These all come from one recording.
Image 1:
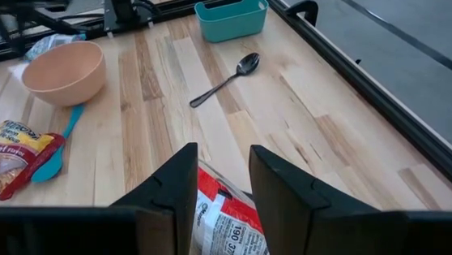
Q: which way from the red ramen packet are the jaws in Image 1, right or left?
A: right
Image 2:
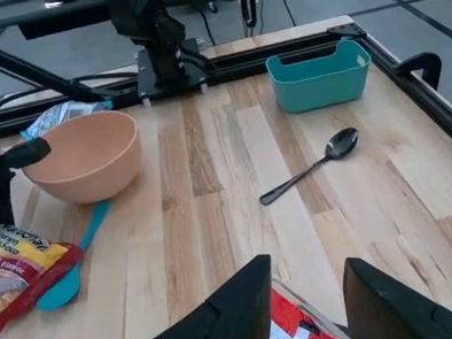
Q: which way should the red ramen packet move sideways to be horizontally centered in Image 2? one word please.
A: right
